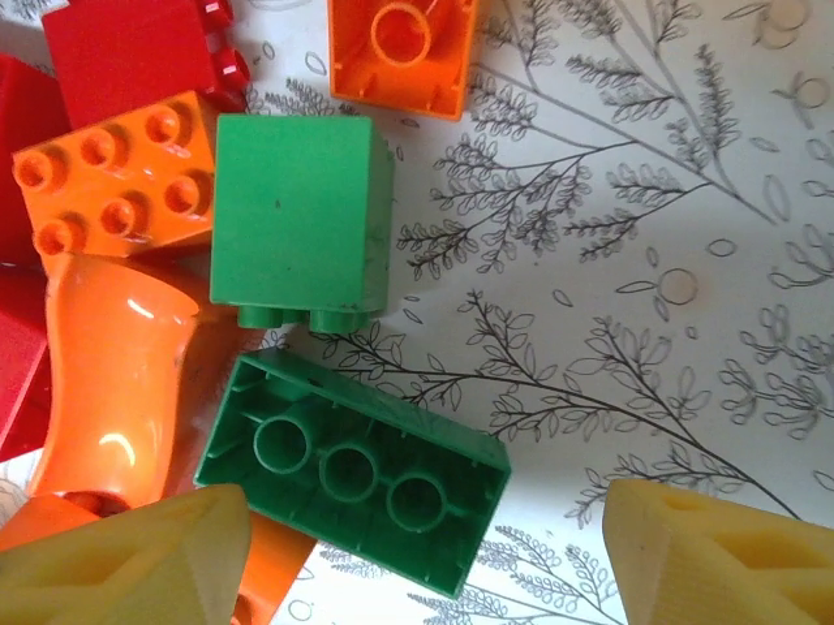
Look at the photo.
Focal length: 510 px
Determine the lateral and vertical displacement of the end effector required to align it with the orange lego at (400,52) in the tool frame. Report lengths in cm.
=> Shift it 0.5 cm to the left and 7.6 cm up.
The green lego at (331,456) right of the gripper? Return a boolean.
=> false
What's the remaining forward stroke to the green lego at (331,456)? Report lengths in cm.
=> 1.8 cm.
